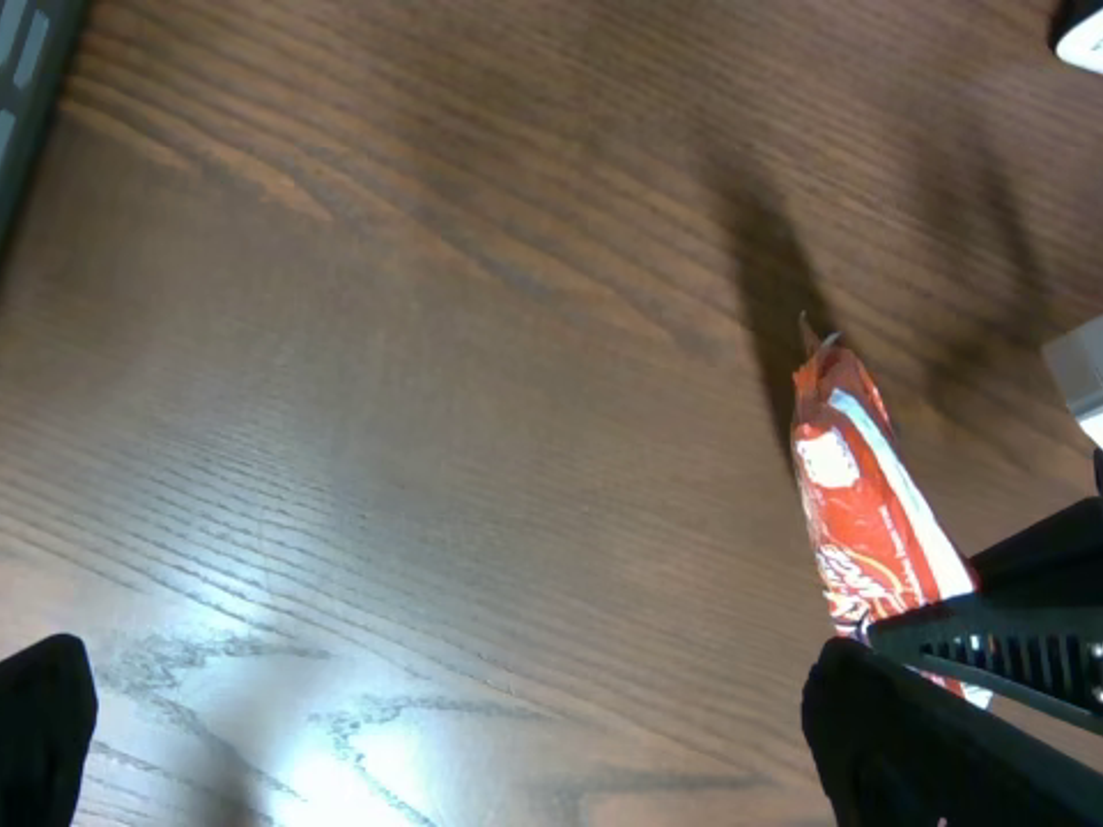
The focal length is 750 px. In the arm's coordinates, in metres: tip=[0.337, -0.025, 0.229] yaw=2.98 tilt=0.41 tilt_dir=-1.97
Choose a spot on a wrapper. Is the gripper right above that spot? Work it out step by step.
Wrapper: pixel (892, 570)
Spot straight below the gripper: (388, 459)
Gap right in the image ≈ 0.163 m
Gap up in the image ≈ -0.024 m
Image right, in the arm's axes = (cos(yaw), sin(yaw)) = (cos(2.98), sin(2.98)) = (-0.987, 0.161)
Image up, in the arm's axes = (-sin(yaw), cos(yaw)) = (-0.161, -0.987)
Move = gap right × image right + gap up × image up = 0.163 × (-0.987, 0.161) + (-0.024) × (-0.161, -0.987) = (-0.157, 0.050) m
Goal = tip + move = (0.337, -0.025) + (-0.157, 0.050) = (0.180, 0.025) m
Length of the move = √((-0.157)² + 0.050²) = 0.165 m
Lined up (within 0.02 m)? 0.165 ≥ 0.02, so no
